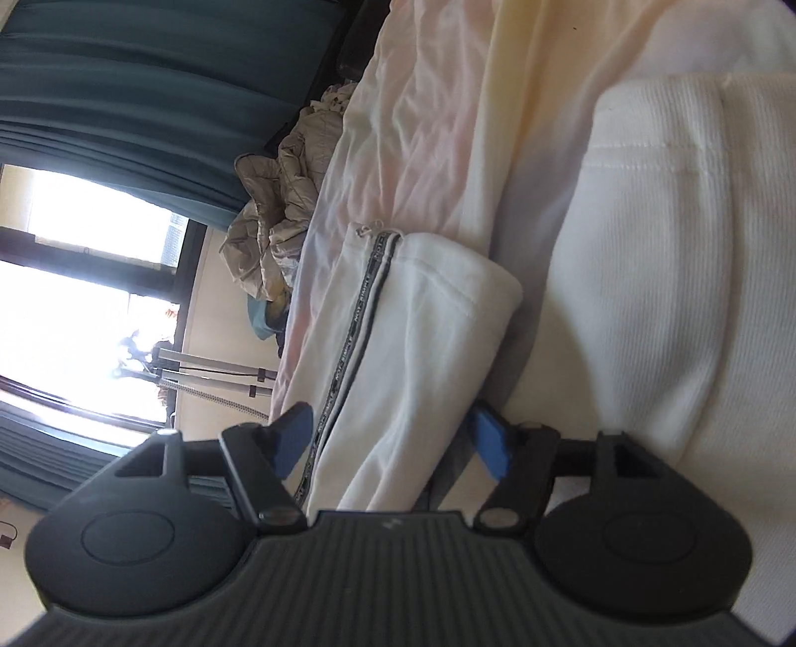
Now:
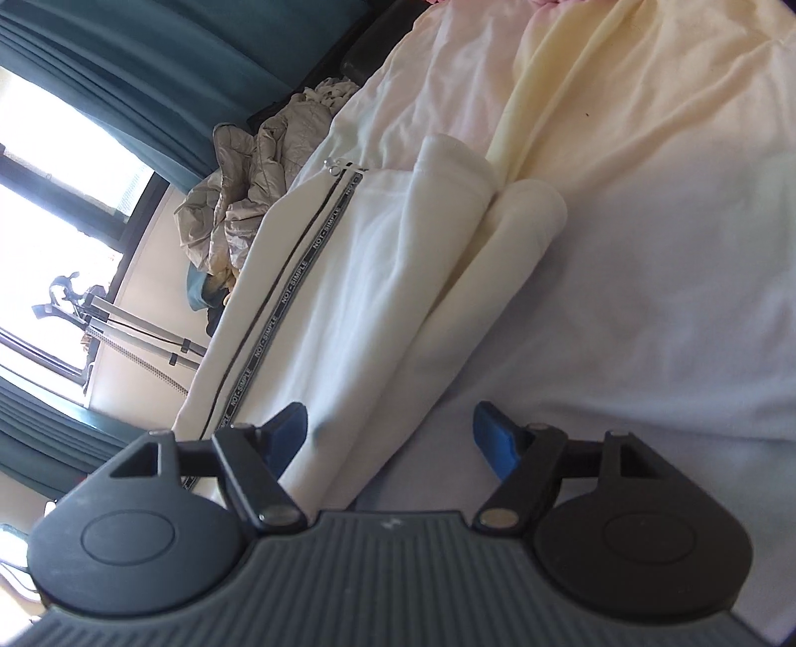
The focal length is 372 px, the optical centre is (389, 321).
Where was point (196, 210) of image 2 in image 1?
[239, 243]
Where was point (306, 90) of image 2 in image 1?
[312, 103]
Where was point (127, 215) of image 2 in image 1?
[174, 266]
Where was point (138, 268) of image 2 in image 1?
[197, 313]
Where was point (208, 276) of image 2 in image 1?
[268, 303]
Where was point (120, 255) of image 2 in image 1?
[176, 306]
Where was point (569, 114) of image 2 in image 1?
[558, 33]
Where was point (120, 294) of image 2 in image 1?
[186, 342]
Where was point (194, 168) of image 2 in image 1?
[226, 205]
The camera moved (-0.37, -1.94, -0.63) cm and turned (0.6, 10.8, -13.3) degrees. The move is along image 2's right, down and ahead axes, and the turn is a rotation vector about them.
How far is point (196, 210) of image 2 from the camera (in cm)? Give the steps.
Match in image 1: (239, 243)
Lens distortion: too large to triangulate
Depth by eye: about 106.7 cm
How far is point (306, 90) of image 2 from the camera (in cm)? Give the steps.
Match in image 1: (312, 103)
Lens distortion: too large to triangulate
Depth by eye: about 99.9 cm
